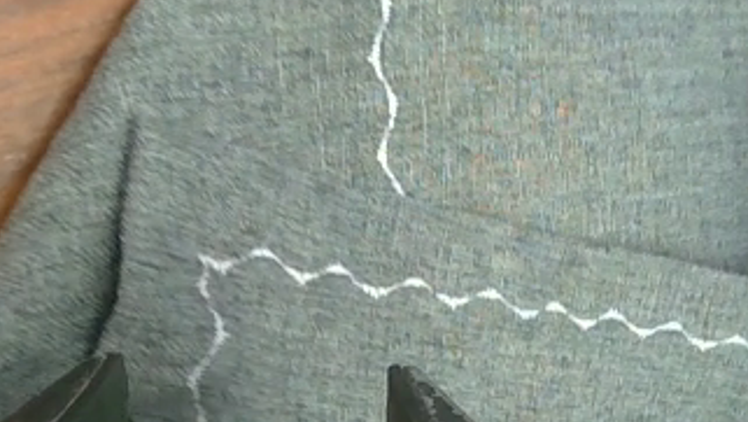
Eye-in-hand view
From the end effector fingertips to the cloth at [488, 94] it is 121 mm.
